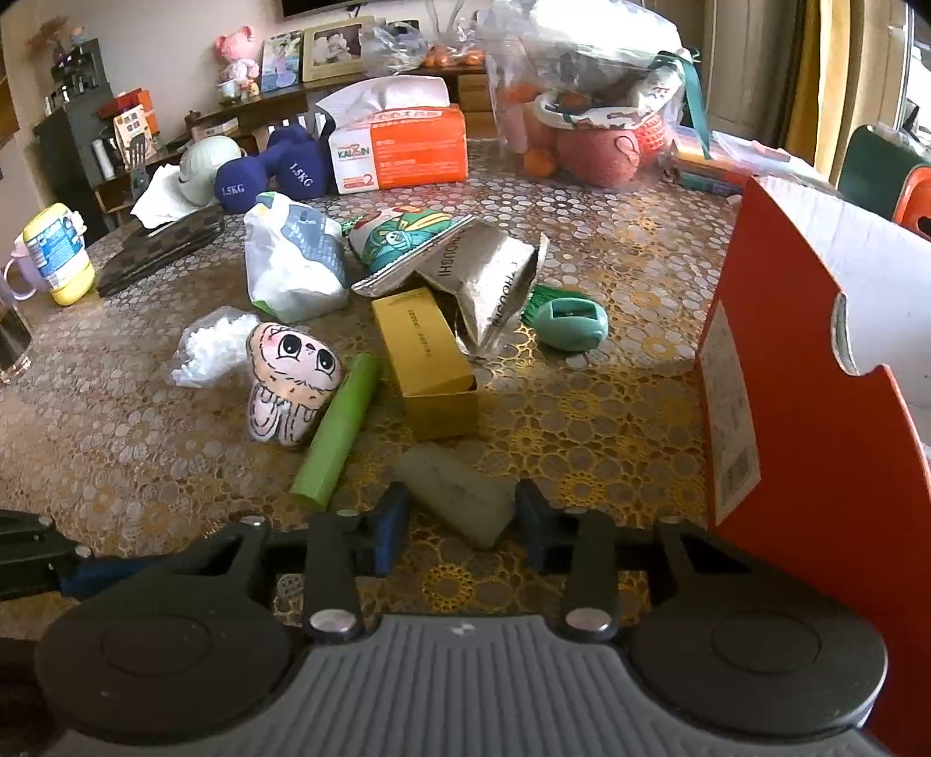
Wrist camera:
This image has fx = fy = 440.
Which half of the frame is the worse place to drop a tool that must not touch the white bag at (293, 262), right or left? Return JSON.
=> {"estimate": "left"}
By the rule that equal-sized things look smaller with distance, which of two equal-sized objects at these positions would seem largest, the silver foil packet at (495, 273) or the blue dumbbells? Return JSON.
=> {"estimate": "the silver foil packet"}
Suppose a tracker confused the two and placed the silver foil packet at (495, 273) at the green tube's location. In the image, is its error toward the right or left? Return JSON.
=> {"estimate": "left"}
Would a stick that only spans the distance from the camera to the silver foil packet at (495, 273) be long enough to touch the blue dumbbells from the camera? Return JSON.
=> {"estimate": "no"}
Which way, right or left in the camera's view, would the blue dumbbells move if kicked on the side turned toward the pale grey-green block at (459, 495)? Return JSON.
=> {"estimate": "left"}
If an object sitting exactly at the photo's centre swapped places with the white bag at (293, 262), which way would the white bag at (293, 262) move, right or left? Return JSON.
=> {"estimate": "right"}
